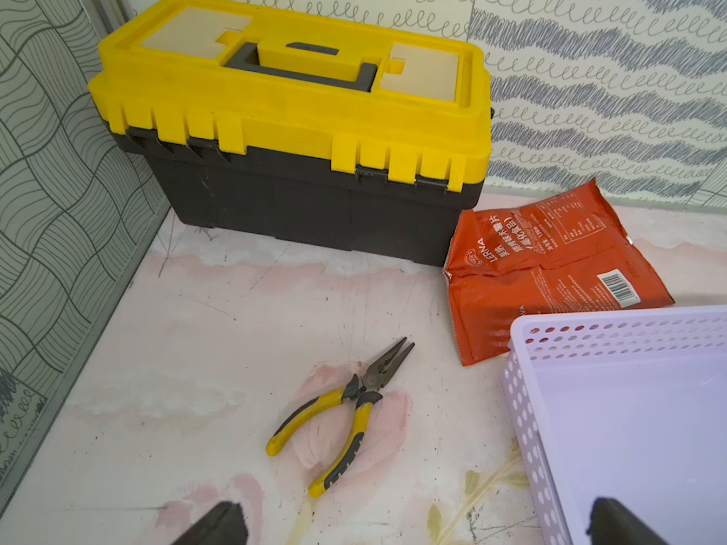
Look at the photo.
Query: If the orange-red cassava chips bag near (544, 257) were pushed sideways toward the image's nearest edge, would it go left or right?
Result: right
Query: If you guide a person sharing the camera's view toward the orange-red cassava chips bag near (544, 257) by clock directions, with 12 straight ahead, is it closer to 3 o'clock or 9 o'clock?
Result: 3 o'clock
